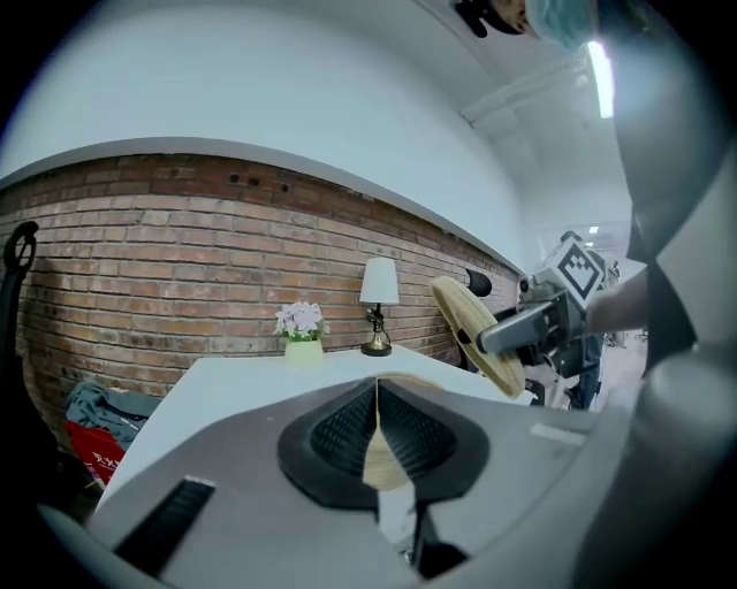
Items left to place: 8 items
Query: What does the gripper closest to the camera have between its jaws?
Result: It has a thin, pale tan object between its black jaws.
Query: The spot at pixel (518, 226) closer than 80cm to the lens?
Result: no
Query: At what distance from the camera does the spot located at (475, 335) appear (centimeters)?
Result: 18.1cm
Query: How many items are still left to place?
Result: There are 8 items left to place.
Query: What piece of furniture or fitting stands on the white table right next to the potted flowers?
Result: A table lamp
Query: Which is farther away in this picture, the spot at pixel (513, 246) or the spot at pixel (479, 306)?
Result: the spot at pixel (513, 246)
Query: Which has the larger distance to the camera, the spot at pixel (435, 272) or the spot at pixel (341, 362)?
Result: the spot at pixel (435, 272)
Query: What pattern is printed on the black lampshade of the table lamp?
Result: The lampshade is not black; it is plain white.
